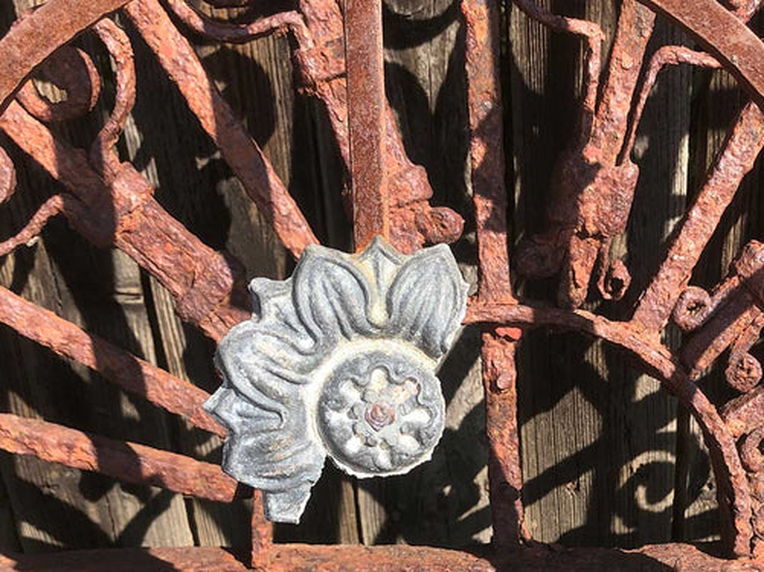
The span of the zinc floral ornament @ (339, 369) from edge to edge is 125 mm.
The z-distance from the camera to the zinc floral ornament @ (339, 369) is 608 mm.
